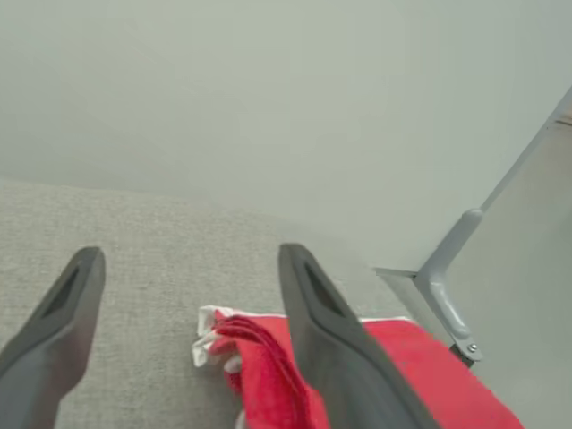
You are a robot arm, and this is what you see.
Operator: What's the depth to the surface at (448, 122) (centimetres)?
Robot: 76.4 centimetres
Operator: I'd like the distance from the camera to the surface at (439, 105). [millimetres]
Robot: 738 millimetres
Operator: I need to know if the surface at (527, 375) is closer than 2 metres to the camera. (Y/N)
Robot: Y
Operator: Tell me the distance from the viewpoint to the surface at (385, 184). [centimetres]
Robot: 80.2 centimetres
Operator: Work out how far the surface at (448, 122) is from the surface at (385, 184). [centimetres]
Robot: 13.0 centimetres
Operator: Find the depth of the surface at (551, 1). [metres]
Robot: 0.693 metres
